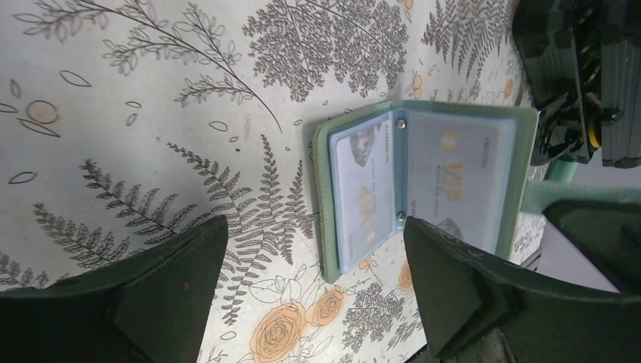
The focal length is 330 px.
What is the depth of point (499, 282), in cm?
7.5
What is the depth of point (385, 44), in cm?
20.0
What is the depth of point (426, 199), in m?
0.219
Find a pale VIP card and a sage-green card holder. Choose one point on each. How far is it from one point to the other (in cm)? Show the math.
Pale VIP card: pixel (363, 150), depth: about 19.4 cm
Sage-green card holder: pixel (423, 159), depth: about 21.0 cm
Difference across the image: about 4.1 cm
Depth difference = 21.0 - 19.4 = 1.6 cm
Straight-line distance = sqrt(difference across the image^2 + depth difference^2) = sqrt(4.1^2 + 1.6^2) = 4.4 cm
